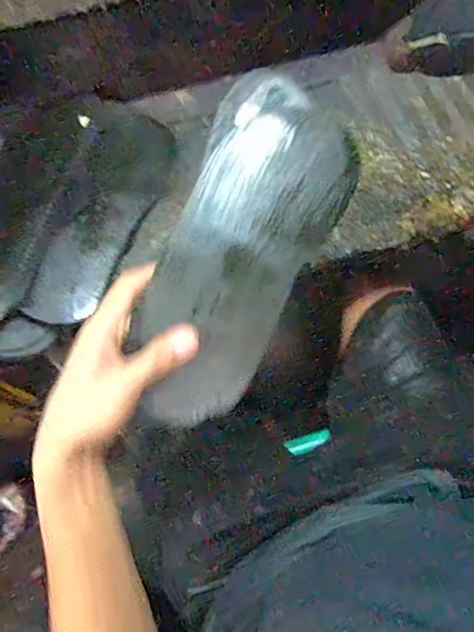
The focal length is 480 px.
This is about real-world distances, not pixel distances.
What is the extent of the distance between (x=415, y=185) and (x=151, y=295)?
35.5 centimetres

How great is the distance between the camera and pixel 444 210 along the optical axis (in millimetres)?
544

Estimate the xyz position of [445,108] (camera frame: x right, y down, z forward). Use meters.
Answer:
(0.258, -0.258, 0.594)

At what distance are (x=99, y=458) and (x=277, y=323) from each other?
0.173m

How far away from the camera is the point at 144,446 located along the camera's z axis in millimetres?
370

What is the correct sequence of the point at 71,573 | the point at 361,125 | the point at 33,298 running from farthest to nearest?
the point at 361,125 → the point at 33,298 → the point at 71,573

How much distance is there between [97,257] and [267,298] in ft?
0.708

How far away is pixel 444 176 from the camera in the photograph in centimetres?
55.6

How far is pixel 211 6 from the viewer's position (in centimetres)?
45.6

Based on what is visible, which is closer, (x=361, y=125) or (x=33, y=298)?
(x=33, y=298)

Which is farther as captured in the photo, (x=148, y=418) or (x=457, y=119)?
(x=457, y=119)

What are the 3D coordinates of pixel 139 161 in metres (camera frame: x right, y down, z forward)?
(-0.113, -0.180, 0.554)

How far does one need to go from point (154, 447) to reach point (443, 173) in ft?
1.468

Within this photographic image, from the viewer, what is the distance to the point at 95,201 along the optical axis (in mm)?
516

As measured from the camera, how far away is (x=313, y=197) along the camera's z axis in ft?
1.246

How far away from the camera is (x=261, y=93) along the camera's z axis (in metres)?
0.381

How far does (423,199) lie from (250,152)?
0.270m

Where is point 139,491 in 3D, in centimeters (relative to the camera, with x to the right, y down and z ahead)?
(-7.6, 13.7, 37.2)

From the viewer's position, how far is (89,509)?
359 mm

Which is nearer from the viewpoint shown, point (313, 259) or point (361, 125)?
point (313, 259)

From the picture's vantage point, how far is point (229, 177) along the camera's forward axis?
0.368 m

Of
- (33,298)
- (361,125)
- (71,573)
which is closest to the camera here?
(71,573)

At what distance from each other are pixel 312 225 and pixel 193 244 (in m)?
0.096
